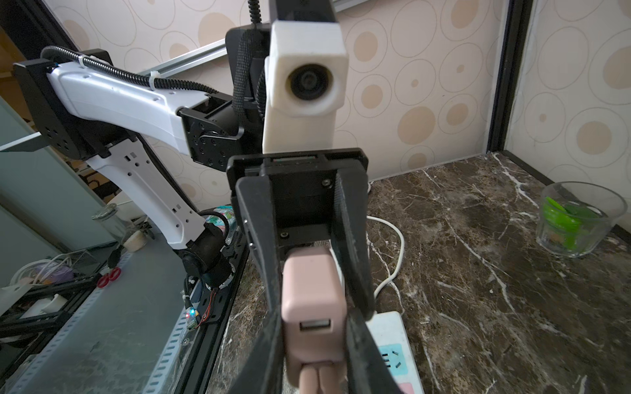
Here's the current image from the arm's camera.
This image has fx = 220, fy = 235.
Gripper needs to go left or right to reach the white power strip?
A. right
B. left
A.
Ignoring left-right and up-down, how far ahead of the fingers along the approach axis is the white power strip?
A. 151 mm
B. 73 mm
A.
